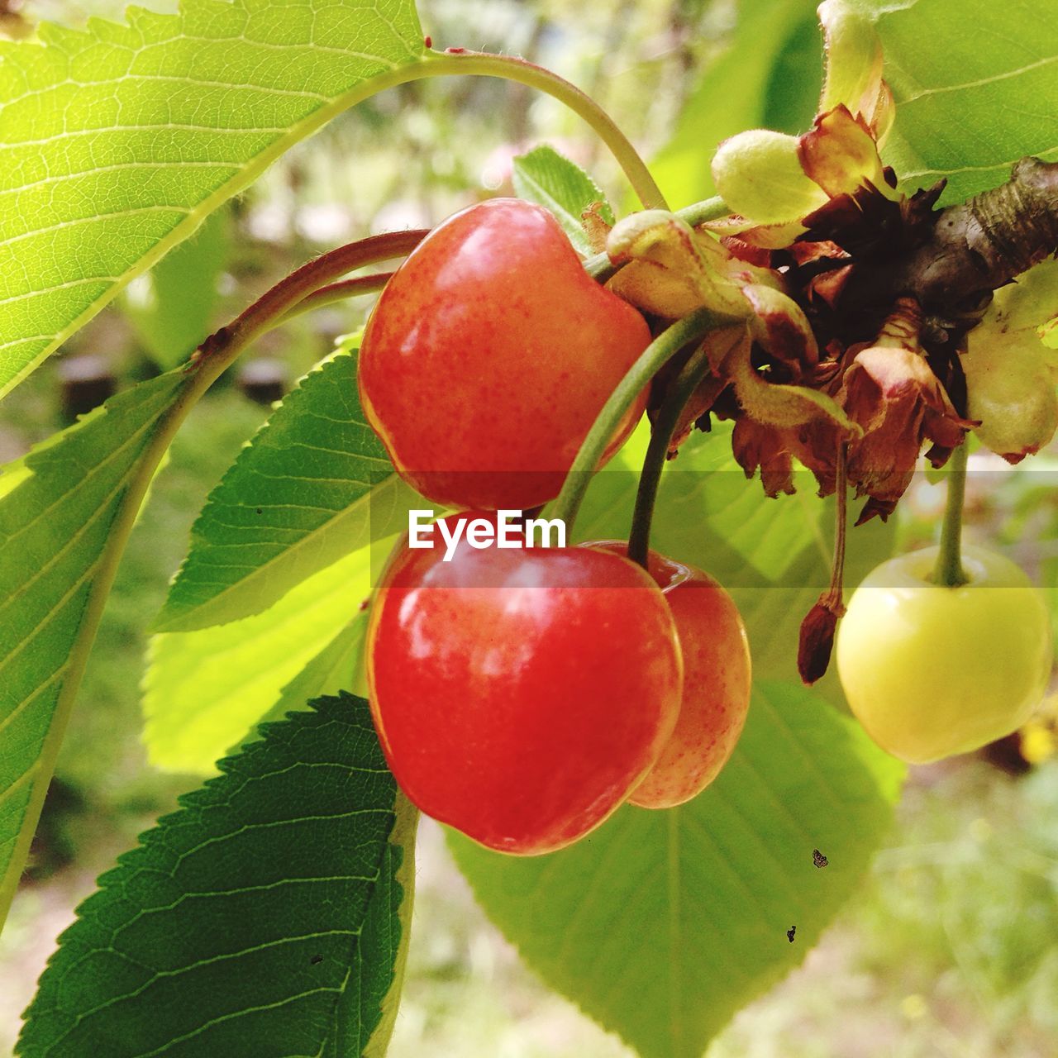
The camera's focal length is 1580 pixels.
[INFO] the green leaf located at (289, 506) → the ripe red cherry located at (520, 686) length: 4.1 centimetres
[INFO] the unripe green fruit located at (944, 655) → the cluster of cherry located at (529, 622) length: 4.5 centimetres
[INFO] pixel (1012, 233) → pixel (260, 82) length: 5.5 centimetres
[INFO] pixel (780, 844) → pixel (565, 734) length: 7.0 centimetres
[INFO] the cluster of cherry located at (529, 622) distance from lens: 10.1 centimetres
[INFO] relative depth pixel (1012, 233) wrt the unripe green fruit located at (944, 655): -2.1 centimetres
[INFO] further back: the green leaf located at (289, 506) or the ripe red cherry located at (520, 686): the green leaf
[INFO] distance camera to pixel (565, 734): 10.1 centimetres
